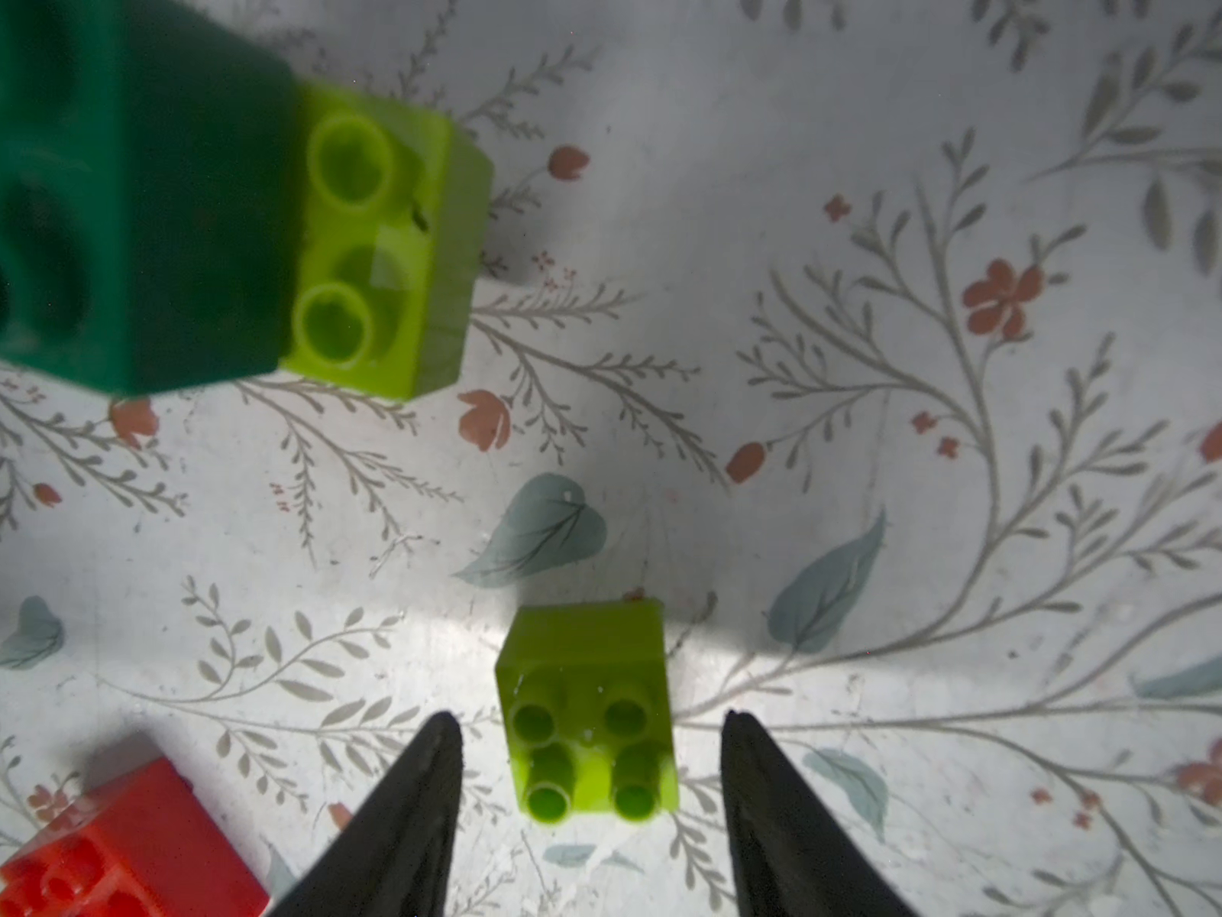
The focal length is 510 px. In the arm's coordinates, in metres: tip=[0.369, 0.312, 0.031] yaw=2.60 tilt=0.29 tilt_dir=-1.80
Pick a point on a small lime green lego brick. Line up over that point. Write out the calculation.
Small lime green lego brick: at (584, 698)
Going straight down, the gripper lands at: (600, 743)
Gap right in the picture ≈ -0.003 m
Gap up in the picture ≈ 0.010 m
Picture right, in the arm's axes = (cos(yaw), sin(yaw)) = (cos(2.60), sin(2.60)) = (-0.857, 0.516)
Picture up, in the arm's axes = (-sin(yaw), cos(yaw)) = (-0.516, -0.857)
Move = gap right * picture right + gap up * picture up = -0.003 * (-0.857, 0.516) + 0.010 * (-0.516, -0.857) = (-0.003, -0.010) m
Goal = tip + move = (0.369, 0.312) + (-0.003, -0.010) = (0.366, 0.302) m
Distance to move = sqrt((-0.003)^2 + (-0.010)^2) = 0.010 m
Lined up already (within 0.02 m)? 0.010 < 0.02, so yes
